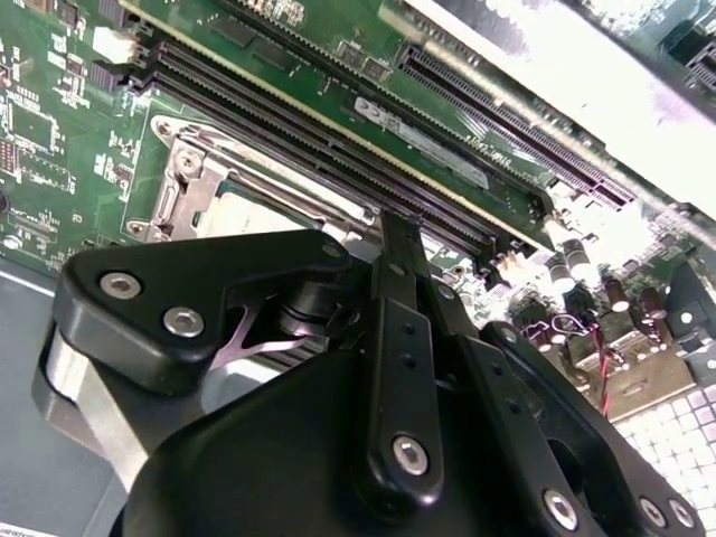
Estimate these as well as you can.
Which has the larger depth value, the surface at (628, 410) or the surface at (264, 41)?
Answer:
My answer is the surface at (628, 410).
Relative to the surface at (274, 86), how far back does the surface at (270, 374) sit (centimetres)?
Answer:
Approximately 14.4 centimetres.
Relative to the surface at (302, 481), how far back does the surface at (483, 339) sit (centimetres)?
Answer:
Just about 5.8 centimetres.
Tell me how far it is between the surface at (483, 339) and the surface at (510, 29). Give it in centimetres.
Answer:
That's roughly 7.8 centimetres.
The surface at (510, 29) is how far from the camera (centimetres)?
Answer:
Somewhere near 6.2 centimetres.
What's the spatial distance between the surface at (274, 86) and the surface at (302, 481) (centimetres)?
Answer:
I get 8.9 centimetres.
